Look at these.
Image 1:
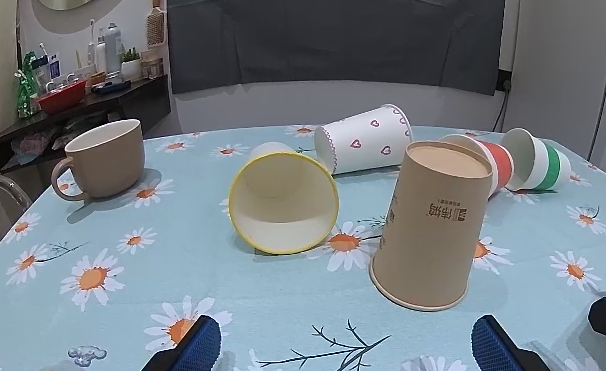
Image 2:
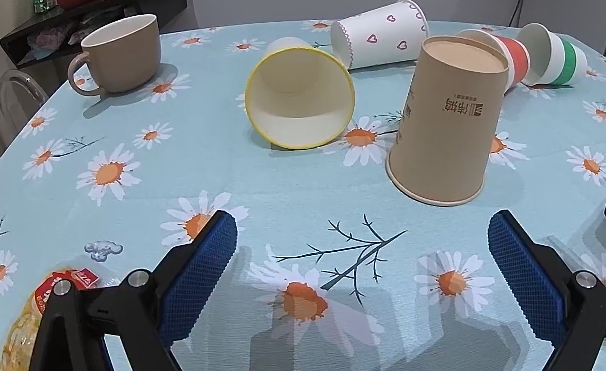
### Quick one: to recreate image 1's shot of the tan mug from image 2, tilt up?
Yes.

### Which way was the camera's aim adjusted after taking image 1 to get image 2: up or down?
Down.

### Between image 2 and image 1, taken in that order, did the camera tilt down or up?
Up.

